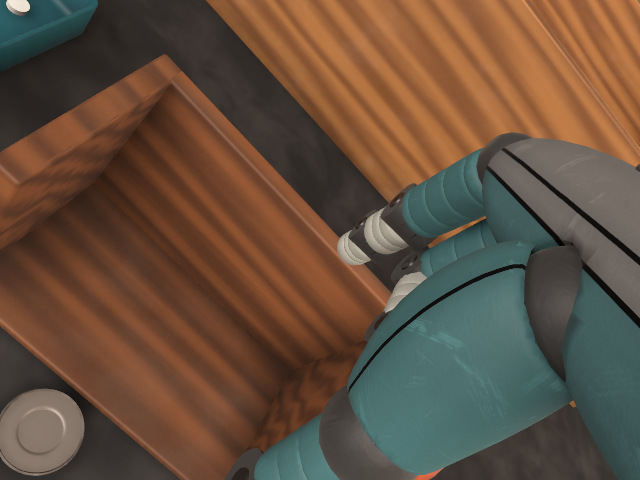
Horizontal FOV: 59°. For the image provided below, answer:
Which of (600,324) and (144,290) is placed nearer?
(600,324)

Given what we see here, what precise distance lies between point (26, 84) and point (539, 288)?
1.303 ft

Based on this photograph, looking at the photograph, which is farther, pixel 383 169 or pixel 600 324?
pixel 383 169

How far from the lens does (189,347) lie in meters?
0.37

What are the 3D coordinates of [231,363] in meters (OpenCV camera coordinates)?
(-0.060, 0.084, 0.388)

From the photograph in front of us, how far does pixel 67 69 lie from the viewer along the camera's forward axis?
0.41 metres

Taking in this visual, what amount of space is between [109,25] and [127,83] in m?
0.21

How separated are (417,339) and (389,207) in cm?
7.8

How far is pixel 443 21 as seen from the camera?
0.47 m

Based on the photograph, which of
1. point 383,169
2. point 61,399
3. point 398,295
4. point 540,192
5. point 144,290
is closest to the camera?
point 540,192

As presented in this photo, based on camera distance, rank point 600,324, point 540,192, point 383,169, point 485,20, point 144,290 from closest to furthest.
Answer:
point 600,324 → point 540,192 → point 144,290 → point 485,20 → point 383,169

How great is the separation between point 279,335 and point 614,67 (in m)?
0.77

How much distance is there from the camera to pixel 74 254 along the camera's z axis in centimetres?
34.8

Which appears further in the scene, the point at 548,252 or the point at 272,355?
the point at 272,355

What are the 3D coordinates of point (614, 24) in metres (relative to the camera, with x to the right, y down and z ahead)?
(0.440, -0.322, 0.849)

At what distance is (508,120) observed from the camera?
0.49 m

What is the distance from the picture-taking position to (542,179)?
0.299 ft

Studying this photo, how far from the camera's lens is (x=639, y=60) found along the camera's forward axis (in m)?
0.86

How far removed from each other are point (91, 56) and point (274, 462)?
40.4 cm

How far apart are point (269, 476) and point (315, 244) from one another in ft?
0.76

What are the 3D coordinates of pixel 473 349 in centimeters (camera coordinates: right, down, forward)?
(2.0, 1.5, 7.6)

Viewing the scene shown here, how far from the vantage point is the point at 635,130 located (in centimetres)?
92.6

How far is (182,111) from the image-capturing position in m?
0.31
